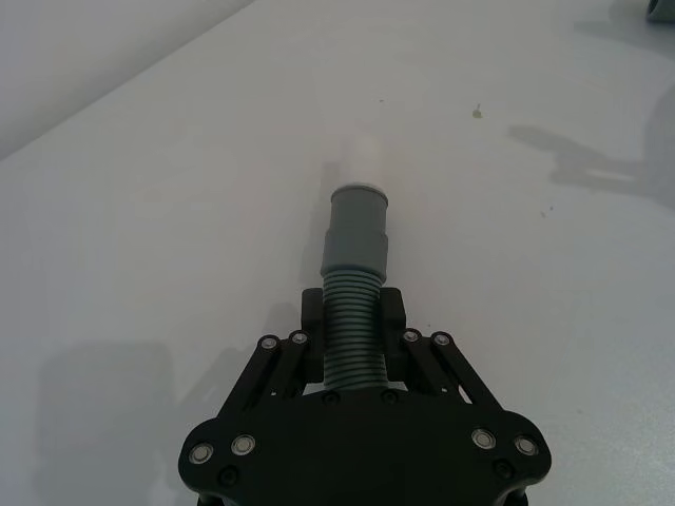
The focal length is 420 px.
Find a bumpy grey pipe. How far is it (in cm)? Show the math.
Location: (354, 250)
Opposite edges: (324, 287), (380, 287)
Size in the image = 380 - 324 = 56 px
Actual size ≈ 2.1 cm
Depth = focal length × actual size / size in the image = 420 × 2.1 / 56 = 15.8 cm
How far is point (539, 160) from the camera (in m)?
0.202
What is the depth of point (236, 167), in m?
0.220
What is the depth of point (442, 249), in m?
0.185
